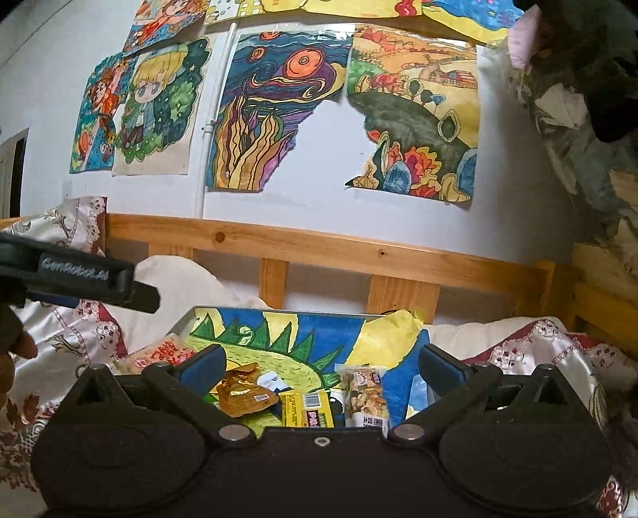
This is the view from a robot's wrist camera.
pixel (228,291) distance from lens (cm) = 49
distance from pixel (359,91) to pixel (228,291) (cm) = 43
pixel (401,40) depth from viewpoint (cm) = 44
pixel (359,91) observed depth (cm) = 48
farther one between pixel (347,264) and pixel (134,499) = pixel (347,264)
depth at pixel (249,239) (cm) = 50
